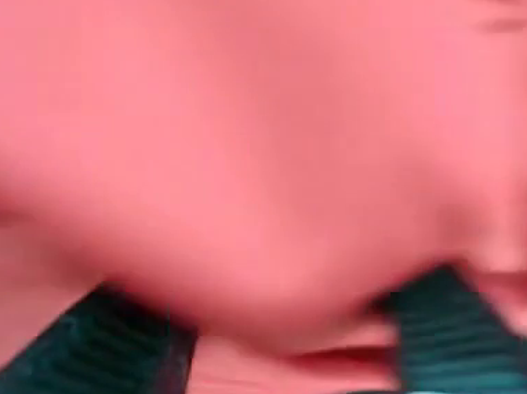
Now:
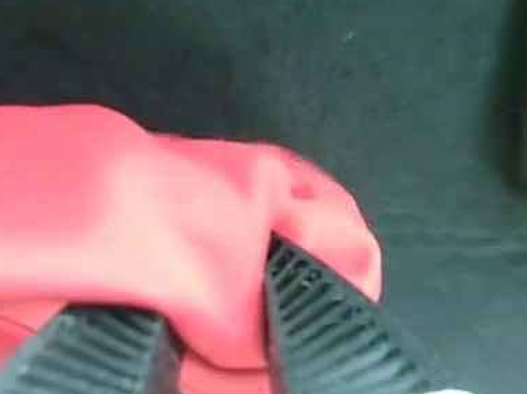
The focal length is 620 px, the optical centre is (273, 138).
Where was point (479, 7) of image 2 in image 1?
out of view
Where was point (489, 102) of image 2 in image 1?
out of view
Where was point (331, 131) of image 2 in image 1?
out of view
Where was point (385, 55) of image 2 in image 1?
out of view
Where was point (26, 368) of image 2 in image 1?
on the gripper
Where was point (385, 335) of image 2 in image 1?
on the gripper
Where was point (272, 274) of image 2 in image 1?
moved
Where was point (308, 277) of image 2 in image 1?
moved
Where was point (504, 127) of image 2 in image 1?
out of view
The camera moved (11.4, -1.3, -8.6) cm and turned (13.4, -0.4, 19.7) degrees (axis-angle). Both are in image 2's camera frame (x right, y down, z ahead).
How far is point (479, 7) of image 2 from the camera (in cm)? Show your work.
Match in image 1: out of view, so can't triangulate
Depth ≈ 21.3 cm
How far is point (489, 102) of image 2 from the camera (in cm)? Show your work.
Match in image 1: out of view, so can't triangulate
Depth ≈ 21.3 cm
